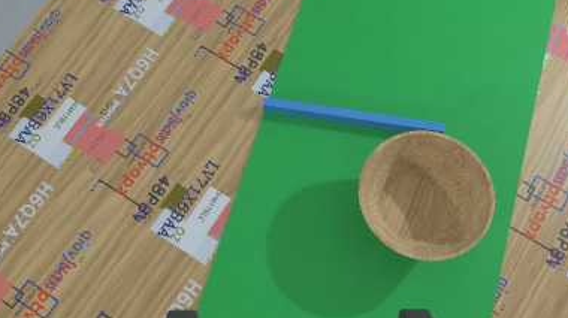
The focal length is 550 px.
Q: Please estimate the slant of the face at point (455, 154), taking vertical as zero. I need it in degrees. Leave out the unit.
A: 26
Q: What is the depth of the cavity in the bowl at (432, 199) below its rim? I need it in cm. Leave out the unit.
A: 4
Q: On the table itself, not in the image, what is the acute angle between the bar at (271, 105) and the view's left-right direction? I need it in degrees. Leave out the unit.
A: 8
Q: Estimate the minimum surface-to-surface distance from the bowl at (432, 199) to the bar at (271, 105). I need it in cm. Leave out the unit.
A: 3
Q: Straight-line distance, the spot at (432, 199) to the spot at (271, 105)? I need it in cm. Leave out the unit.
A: 17
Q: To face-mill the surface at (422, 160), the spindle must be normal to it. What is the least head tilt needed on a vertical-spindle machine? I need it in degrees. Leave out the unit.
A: 58
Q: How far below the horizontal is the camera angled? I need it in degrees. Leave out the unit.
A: 69
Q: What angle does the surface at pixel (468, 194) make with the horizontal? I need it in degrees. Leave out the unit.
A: 60
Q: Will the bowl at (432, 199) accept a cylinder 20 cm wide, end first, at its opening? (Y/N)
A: N.
